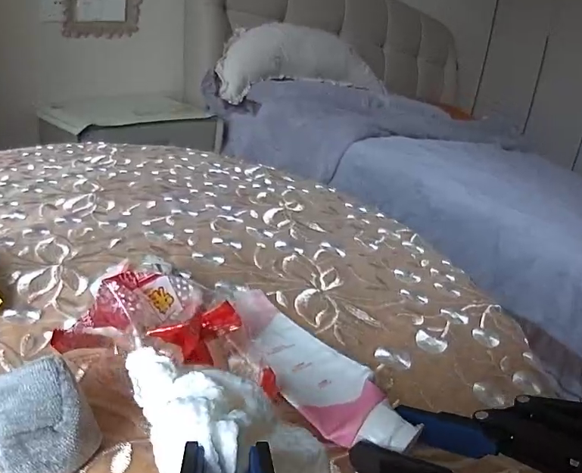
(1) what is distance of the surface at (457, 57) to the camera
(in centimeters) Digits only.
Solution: 271.0
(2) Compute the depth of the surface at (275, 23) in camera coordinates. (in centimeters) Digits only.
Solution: 156.9
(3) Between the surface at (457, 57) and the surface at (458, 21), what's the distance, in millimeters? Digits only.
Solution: 310
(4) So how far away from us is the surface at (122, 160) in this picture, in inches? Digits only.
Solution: 22.3
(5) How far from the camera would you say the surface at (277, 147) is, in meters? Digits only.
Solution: 1.288
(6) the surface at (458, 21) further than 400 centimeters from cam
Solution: no
